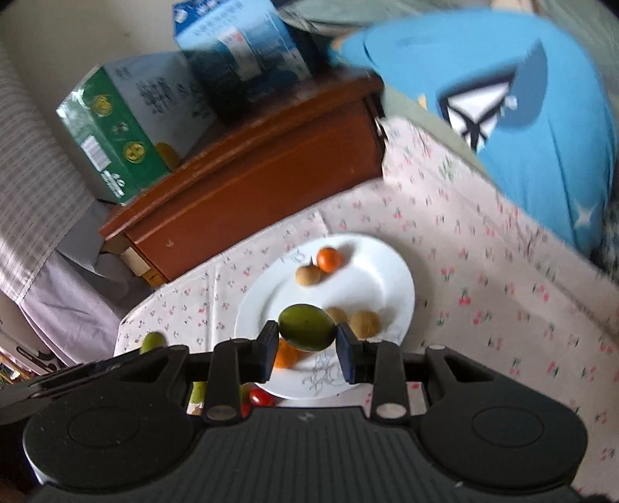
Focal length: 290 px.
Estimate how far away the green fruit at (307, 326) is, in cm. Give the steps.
Physical size ≈ 2.3 cm
Edges: (307, 304), (307, 351)
Apparent size = 351 - 304 = 47 px
Depth = focal length · physical size / apparent size = 290 · 2.3 / 47 = 14.2 cm
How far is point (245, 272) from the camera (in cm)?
41.2
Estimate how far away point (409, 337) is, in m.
0.244
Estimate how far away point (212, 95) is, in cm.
53.4
